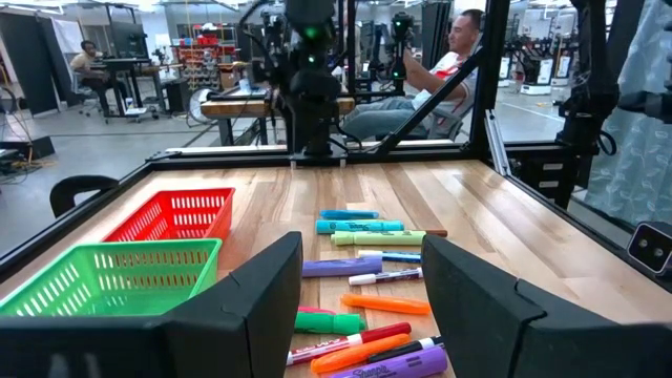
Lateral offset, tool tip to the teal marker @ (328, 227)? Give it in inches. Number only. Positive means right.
-1.0
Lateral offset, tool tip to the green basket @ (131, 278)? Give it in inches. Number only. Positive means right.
-9.0
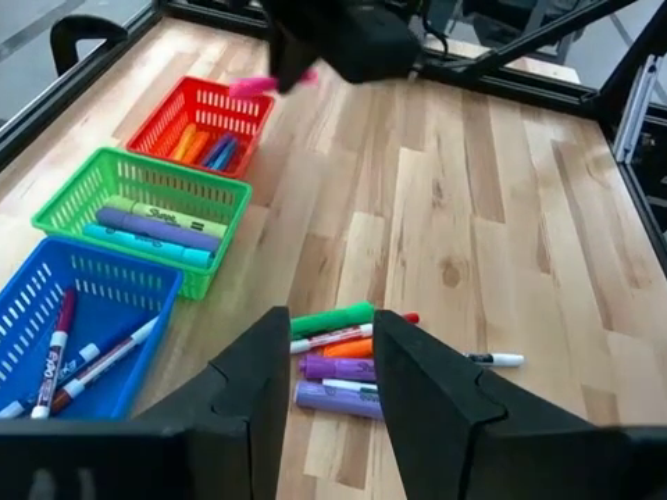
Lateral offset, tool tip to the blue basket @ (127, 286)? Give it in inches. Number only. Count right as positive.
-5.9
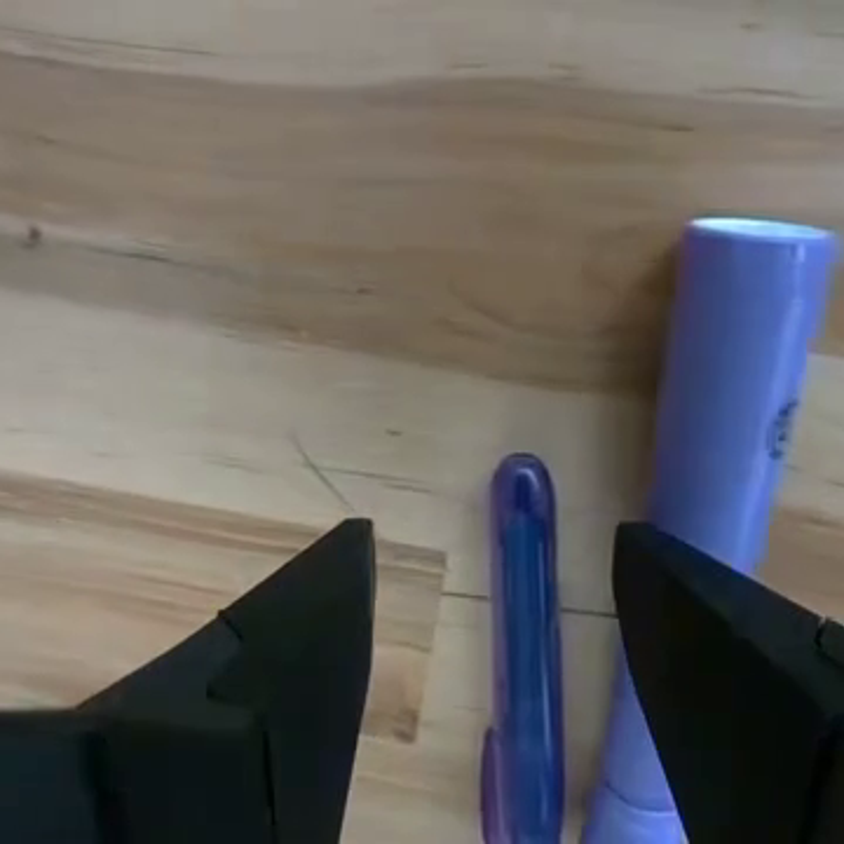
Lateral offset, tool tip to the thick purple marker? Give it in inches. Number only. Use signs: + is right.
+1.1
